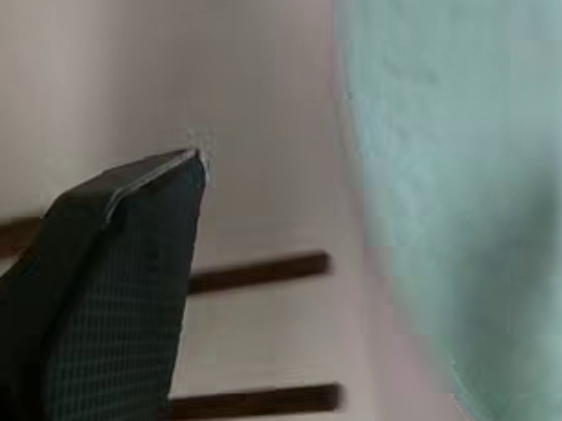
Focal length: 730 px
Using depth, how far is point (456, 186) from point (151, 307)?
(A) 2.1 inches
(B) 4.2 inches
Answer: A
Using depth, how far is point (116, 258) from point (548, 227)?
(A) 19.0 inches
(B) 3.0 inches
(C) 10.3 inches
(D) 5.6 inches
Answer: B
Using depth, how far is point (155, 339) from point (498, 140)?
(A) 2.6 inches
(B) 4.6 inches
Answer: A
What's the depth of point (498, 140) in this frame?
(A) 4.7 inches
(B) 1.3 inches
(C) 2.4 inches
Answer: A
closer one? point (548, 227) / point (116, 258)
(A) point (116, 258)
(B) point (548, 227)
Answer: A
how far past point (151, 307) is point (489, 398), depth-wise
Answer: 1.3 inches
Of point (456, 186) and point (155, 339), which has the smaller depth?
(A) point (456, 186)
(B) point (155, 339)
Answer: B
